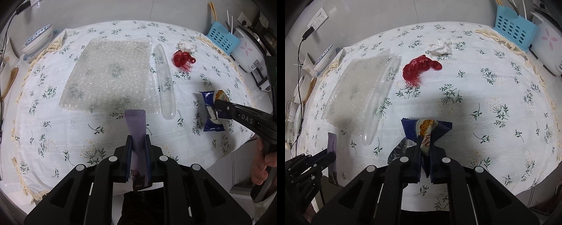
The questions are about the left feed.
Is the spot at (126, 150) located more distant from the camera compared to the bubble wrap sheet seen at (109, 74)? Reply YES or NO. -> NO
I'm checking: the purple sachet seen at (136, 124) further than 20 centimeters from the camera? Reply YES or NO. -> NO
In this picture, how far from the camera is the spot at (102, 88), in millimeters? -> about 193 millimeters
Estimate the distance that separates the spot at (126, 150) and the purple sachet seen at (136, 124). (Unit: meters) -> about 0.042 meters
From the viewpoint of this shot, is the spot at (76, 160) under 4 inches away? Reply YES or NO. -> NO
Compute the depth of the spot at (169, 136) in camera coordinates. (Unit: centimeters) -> about 17.3 centimeters
